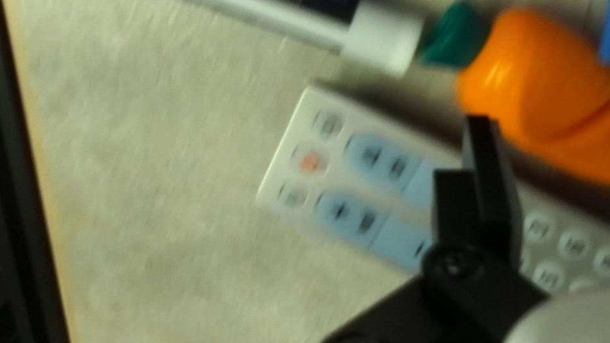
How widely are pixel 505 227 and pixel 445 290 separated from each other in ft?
0.054

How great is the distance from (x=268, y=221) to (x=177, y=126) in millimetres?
46

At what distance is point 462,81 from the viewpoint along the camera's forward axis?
6.94 inches

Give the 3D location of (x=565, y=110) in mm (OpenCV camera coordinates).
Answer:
(66, -15, 166)

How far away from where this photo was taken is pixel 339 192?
0.208m

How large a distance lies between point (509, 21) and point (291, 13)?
0.057m

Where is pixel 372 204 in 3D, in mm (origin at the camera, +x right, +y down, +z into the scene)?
(21, 10, 207)

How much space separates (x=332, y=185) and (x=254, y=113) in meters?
0.037

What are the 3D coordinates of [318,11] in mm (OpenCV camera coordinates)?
(4, -43, 180)

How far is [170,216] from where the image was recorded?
0.832 ft

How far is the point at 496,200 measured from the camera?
11.4 centimetres

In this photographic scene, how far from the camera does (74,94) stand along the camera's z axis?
0.763 feet

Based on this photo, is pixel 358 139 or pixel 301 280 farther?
pixel 301 280

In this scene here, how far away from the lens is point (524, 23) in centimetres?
16.5

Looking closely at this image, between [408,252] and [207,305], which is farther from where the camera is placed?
[207,305]

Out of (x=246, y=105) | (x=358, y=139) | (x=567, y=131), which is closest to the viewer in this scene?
(x=567, y=131)

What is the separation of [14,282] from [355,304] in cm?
13.4

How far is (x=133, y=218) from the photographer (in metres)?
0.258

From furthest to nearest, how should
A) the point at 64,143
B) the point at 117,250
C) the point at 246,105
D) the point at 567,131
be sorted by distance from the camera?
the point at 117,250
the point at 64,143
the point at 246,105
the point at 567,131

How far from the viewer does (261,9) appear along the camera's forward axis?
0.182 m

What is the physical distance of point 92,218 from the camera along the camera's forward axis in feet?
0.858

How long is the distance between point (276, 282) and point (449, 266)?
6.34 inches

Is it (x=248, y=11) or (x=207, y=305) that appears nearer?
(x=248, y=11)
